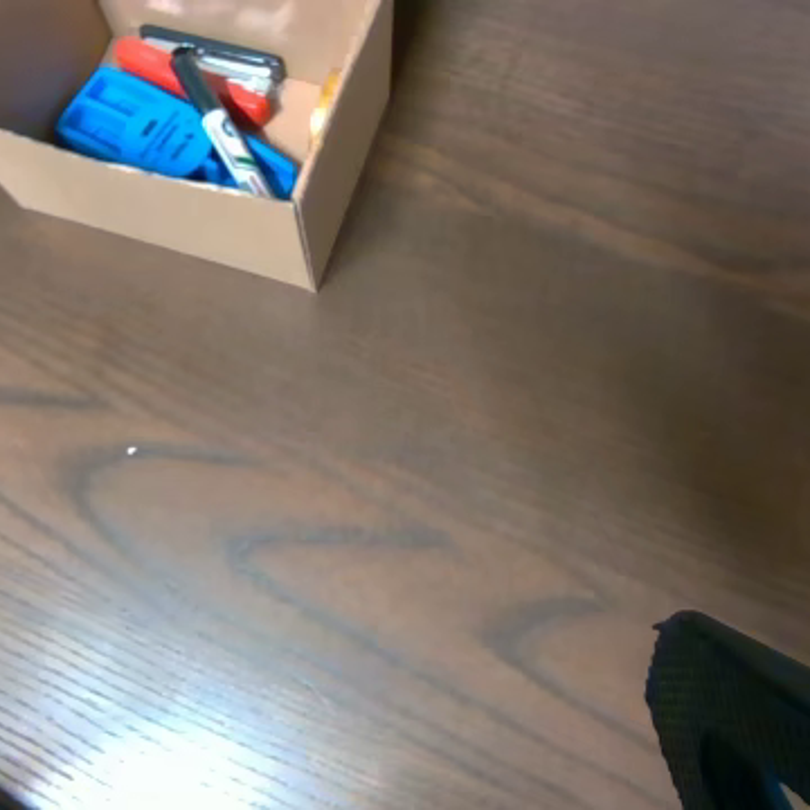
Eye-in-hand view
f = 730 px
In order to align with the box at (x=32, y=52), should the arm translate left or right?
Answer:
Left.
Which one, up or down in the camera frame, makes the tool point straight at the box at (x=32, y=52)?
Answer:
Up in the wrist-cam view.
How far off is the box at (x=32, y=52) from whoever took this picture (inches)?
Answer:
Maybe 16.0 in.
